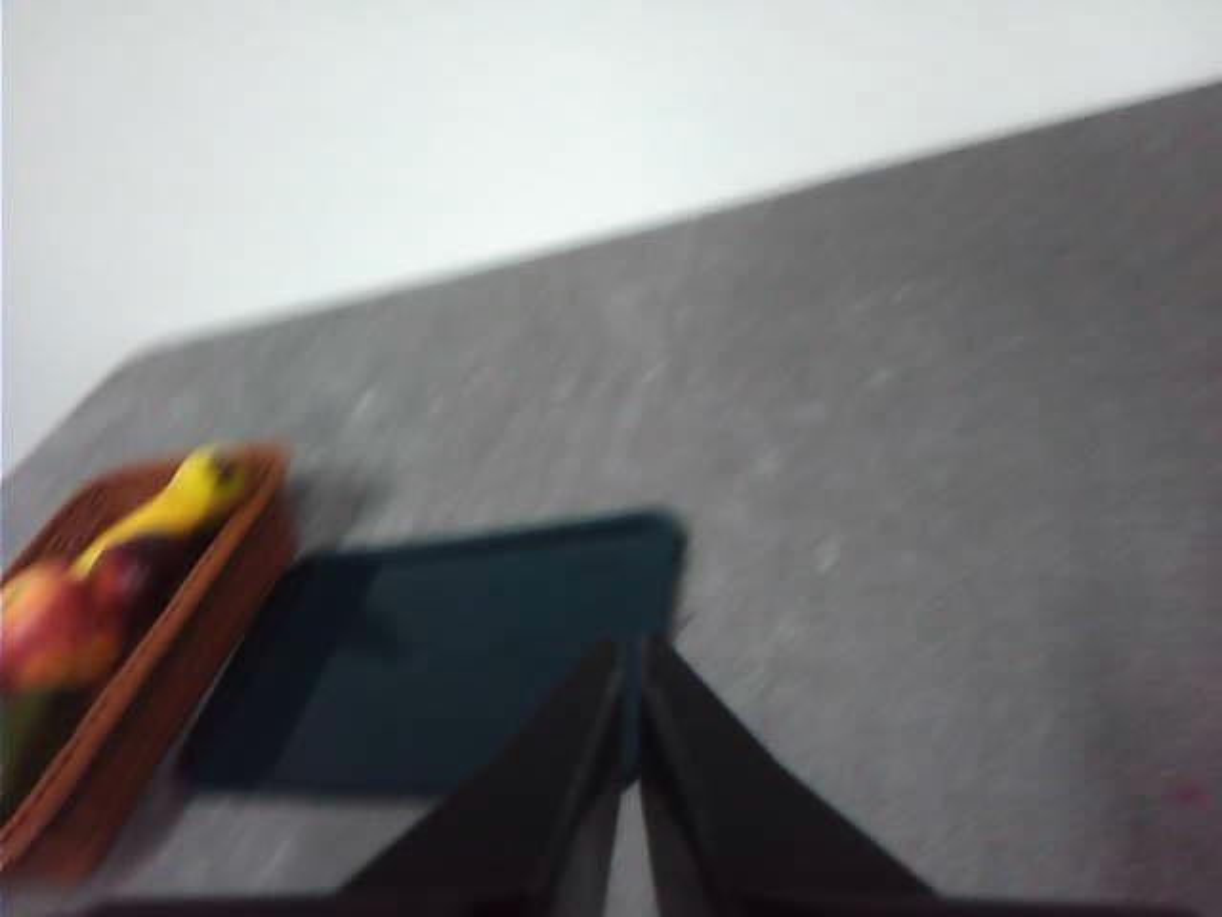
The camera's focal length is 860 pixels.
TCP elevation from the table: 9 in
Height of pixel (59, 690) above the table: 2 in
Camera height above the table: 12 in
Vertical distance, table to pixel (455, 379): 0 in
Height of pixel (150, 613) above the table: 2 in
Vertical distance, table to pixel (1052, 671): 0 in
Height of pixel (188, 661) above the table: 1 in
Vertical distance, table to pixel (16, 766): 2 in
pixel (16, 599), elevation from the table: 4 in
